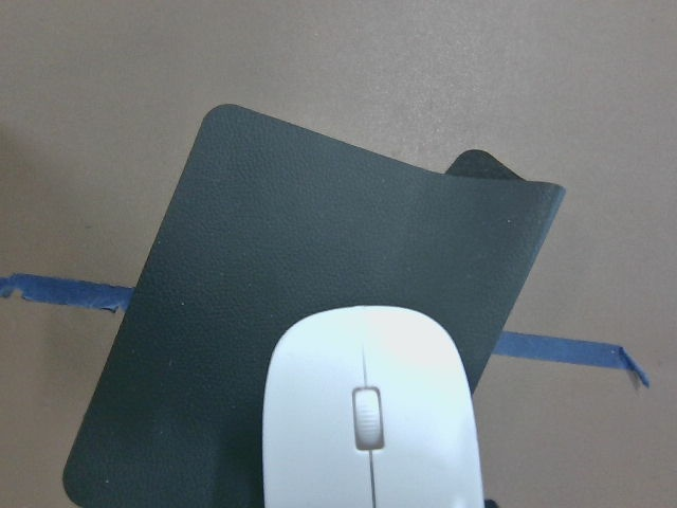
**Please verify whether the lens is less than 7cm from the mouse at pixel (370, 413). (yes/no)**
no

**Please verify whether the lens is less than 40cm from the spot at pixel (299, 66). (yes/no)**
yes

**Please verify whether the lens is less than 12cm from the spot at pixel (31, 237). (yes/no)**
no

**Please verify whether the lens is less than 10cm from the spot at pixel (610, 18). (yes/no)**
no

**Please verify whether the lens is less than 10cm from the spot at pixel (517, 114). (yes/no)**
no

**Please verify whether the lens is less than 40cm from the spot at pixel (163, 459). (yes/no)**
yes

